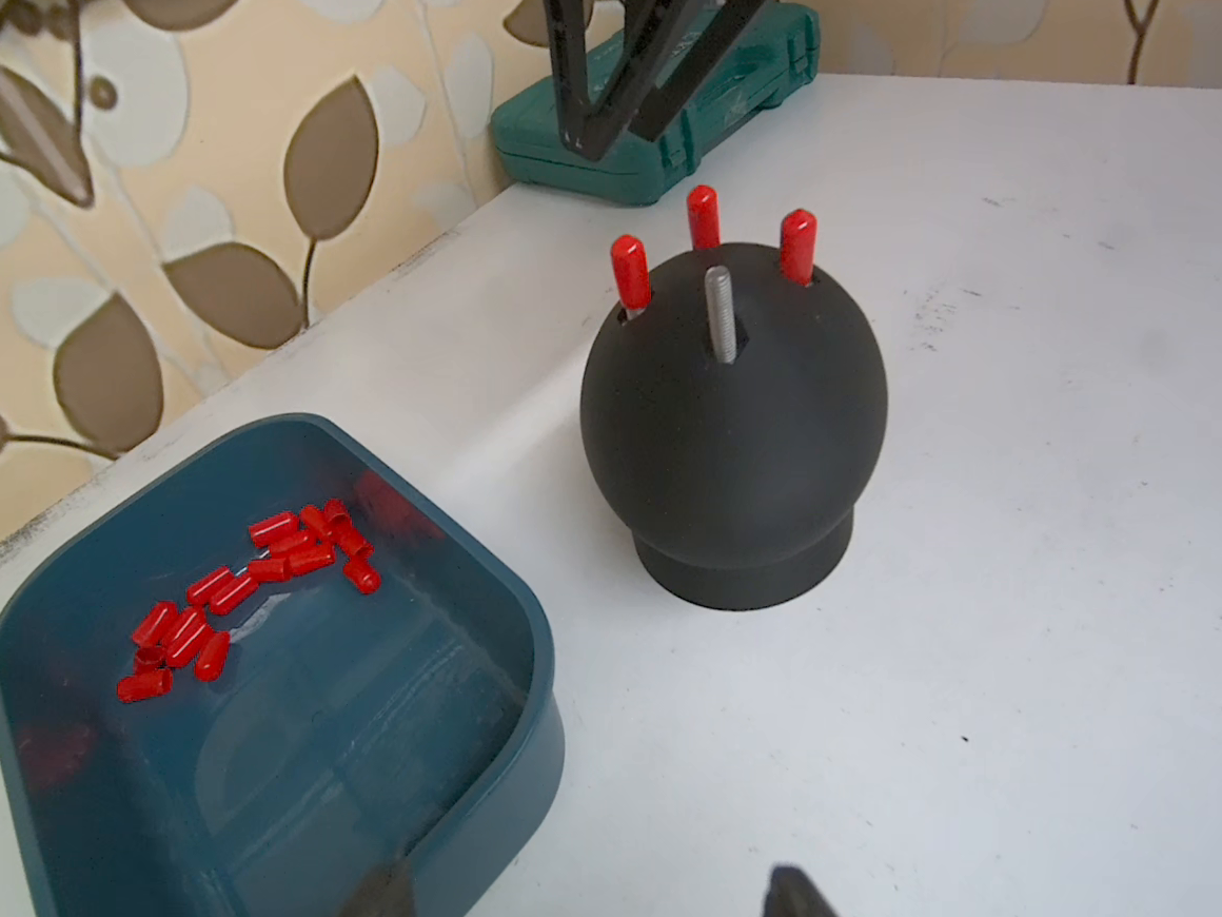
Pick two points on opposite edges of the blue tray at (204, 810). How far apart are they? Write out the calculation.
Real span ≈ 18.1 cm
Edge pixels: (21, 851), (529, 589)
Span in the image = √((529 − 21)² + (851 − 589)²) = 572 px
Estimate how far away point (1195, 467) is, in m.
0.284
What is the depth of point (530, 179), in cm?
62.3
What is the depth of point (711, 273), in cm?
22.0
